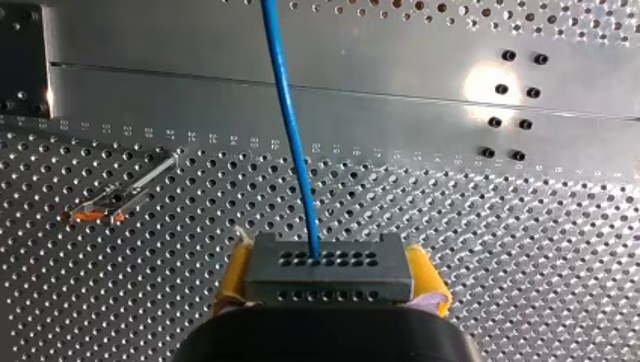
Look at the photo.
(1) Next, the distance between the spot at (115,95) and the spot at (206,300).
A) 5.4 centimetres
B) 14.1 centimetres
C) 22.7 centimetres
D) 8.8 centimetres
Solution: C) 22.7 centimetres
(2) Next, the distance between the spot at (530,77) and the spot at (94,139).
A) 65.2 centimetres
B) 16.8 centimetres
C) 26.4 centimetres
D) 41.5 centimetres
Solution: D) 41.5 centimetres
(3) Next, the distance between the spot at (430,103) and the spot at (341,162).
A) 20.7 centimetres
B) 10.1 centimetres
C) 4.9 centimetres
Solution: B) 10.1 centimetres
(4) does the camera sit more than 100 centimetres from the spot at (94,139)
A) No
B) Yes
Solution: A) No
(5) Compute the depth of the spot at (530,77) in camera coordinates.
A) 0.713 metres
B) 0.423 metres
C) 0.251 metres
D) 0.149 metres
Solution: B) 0.423 metres
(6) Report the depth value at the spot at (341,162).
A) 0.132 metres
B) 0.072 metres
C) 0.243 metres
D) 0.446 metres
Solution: D) 0.446 metres
